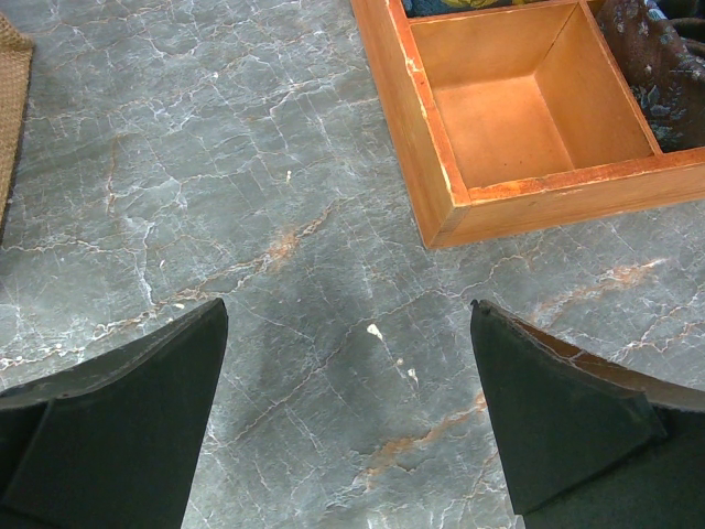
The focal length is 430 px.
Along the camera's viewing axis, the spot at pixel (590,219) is 21.3 centimetres out.
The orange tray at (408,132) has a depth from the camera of 19.3 centimetres.
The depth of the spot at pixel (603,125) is 19.4 centimetres.
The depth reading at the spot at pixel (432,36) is 19.1 centimetres.
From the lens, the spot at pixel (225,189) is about 20.5 centimetres away.
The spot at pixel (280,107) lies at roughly 22.2 centimetres from the camera.
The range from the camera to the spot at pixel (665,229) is 21.4 centimetres.
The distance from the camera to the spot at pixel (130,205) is 19.9 centimetres.
